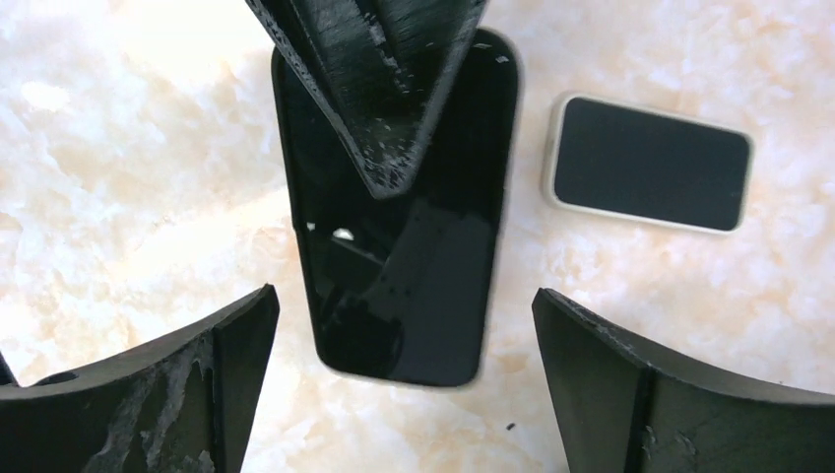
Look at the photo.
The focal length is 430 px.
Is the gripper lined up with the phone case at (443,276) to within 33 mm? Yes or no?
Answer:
Yes.
